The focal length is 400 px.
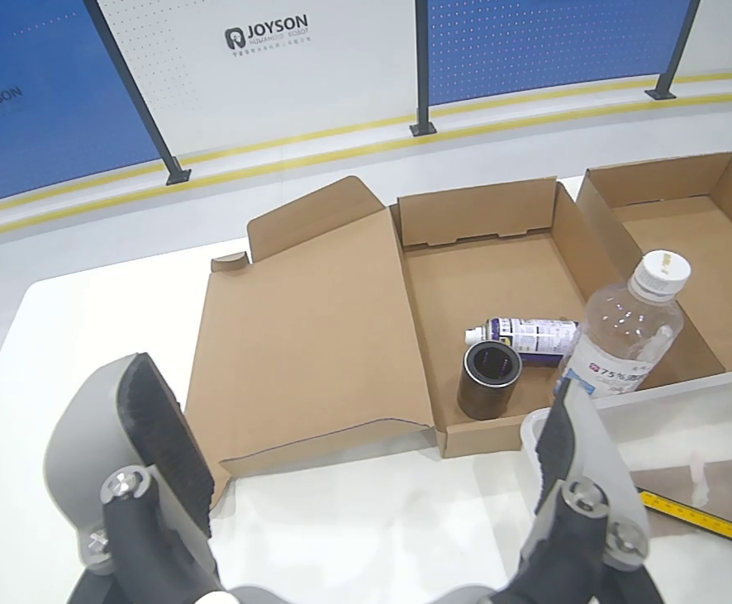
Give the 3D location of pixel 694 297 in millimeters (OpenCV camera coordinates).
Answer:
(384, -7, 458)

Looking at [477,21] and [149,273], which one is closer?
[149,273]

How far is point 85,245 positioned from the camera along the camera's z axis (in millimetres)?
2115

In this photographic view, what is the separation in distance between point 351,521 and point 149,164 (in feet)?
8.803

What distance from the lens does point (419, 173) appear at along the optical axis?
2133mm

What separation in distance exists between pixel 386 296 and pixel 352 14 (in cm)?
210.6

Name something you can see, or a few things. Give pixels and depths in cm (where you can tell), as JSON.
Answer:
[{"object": "clear bottle", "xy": [627, 335]}, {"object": "spray can", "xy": [527, 335], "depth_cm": 39.9}, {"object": "black cylinder", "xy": [487, 378], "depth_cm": 34.2}]

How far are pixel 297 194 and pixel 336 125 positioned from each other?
1.892ft

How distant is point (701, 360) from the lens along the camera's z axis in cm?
35.6

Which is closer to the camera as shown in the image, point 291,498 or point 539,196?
point 291,498

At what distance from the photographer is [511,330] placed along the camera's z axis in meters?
0.404

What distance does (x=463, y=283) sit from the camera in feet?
1.675

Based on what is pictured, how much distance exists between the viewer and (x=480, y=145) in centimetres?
223.5

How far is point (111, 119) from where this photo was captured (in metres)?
2.212

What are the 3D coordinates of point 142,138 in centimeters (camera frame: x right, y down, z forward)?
(-126.3, -92.5, 231.4)

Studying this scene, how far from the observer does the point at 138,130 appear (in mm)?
2272

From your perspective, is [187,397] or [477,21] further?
[477,21]

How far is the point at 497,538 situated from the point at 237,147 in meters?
2.562
